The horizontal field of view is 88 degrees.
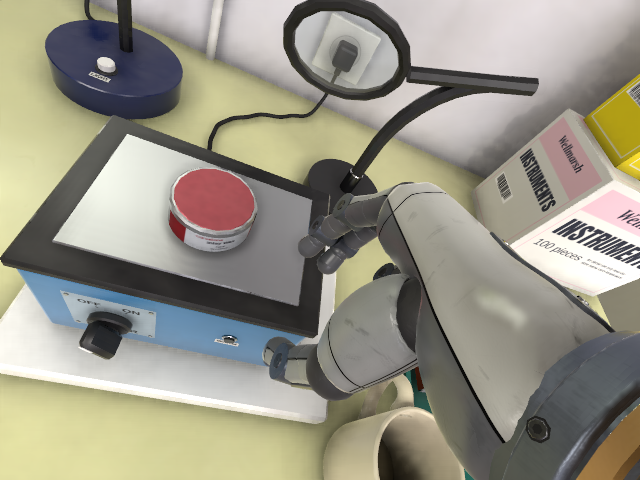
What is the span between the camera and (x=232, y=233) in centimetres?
21.0

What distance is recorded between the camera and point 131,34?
16.54 inches

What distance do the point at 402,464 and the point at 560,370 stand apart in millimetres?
310

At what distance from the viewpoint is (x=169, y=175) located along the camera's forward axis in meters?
0.242

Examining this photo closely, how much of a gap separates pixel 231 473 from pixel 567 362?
0.295 m

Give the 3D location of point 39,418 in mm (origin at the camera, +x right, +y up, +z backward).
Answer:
(-206, -131, -245)

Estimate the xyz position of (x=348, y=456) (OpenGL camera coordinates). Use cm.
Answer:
(2.3, -17.1, -26.4)

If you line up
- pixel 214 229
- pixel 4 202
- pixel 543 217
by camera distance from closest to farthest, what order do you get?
pixel 214 229
pixel 4 202
pixel 543 217

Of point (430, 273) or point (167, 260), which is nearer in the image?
point (430, 273)

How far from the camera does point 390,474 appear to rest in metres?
0.316

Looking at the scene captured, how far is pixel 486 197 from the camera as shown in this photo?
61.8 centimetres

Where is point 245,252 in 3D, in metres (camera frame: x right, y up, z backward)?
(-0.052, -0.009, -0.233)

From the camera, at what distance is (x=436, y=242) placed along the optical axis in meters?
0.100

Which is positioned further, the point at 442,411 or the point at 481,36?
the point at 481,36

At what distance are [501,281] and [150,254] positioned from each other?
19.5 cm

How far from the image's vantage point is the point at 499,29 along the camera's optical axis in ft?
1.630

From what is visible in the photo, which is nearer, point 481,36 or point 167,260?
point 167,260

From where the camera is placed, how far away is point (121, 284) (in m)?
0.192

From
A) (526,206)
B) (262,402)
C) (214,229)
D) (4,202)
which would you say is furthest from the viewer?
(526,206)

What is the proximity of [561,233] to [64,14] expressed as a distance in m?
0.793

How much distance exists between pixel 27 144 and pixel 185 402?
316 millimetres

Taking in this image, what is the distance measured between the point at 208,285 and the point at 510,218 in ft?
1.697

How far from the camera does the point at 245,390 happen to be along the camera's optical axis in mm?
287
